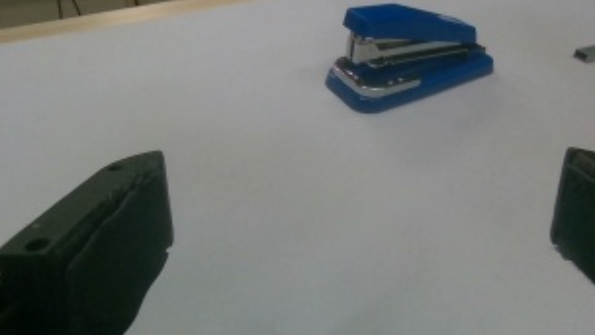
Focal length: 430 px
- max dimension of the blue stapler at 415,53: 11.2 cm
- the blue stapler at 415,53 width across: 6.9 cm
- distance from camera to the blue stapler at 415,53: 30.6 cm
